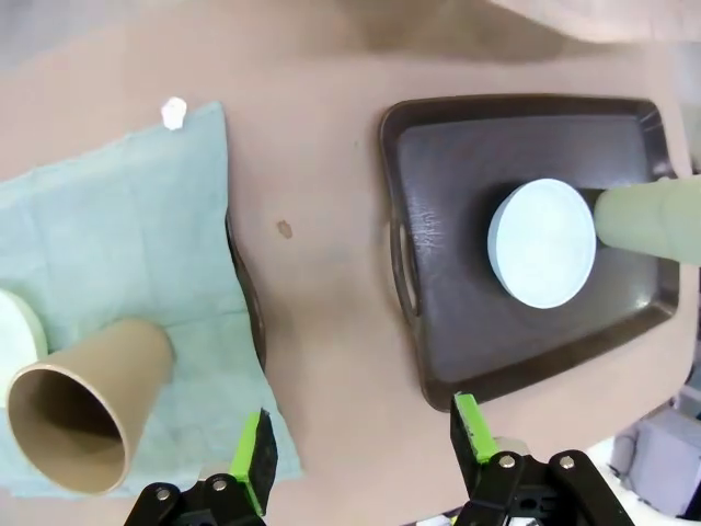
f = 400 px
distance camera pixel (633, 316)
Approx. 409 mm.

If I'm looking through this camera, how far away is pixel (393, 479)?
Approx. 413 mm.

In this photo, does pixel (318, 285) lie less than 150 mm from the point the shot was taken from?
No.

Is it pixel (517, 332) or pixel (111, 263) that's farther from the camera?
Pixel (517, 332).

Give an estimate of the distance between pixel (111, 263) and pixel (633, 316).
Approx. 580 mm.

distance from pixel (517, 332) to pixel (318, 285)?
Approx. 213 mm.

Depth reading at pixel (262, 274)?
Approx. 344 mm.

